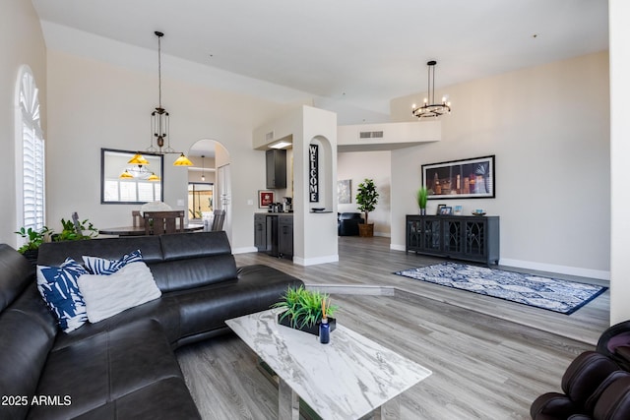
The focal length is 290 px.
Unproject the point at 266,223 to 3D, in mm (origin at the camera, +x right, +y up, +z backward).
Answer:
(-1039, -294, -6117)

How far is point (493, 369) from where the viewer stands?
201 cm

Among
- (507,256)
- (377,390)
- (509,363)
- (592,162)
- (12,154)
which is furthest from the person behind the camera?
(507,256)

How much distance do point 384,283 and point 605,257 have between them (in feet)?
10.8

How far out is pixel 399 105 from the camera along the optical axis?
267 inches

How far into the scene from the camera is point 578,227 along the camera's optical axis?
436 cm

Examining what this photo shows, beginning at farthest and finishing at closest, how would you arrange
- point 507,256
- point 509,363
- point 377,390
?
point 507,256 → point 509,363 → point 377,390

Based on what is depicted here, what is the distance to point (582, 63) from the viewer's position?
14.3 ft

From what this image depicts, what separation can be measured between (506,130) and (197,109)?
5.87 m

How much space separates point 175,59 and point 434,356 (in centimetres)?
589

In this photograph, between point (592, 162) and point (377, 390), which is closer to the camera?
point (377, 390)

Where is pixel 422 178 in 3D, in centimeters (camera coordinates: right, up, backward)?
(236, 69, -628)

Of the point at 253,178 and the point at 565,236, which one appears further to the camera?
the point at 253,178

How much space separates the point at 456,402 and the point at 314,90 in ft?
20.7

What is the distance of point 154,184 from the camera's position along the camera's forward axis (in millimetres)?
5465

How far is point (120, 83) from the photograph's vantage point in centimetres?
507

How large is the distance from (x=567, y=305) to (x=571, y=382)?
214cm

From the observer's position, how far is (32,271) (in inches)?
76.9

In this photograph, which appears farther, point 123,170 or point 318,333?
point 123,170

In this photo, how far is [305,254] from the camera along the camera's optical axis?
5.01 m

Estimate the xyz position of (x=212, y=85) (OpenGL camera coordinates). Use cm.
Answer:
(-214, 259, -595)

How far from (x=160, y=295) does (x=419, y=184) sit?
553cm

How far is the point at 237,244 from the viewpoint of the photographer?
639cm
